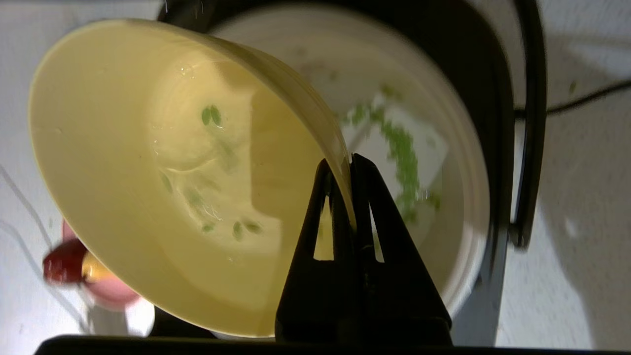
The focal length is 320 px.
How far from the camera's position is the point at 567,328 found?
29.9 cm

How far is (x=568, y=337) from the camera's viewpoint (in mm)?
300

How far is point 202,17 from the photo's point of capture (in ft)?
1.369

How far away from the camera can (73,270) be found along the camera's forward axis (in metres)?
0.448

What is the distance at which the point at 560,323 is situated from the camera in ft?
0.986

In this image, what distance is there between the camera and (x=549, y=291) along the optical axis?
0.300 m

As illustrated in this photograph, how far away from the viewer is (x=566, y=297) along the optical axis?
297 mm

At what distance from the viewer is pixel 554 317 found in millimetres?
302

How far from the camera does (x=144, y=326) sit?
0.502 meters
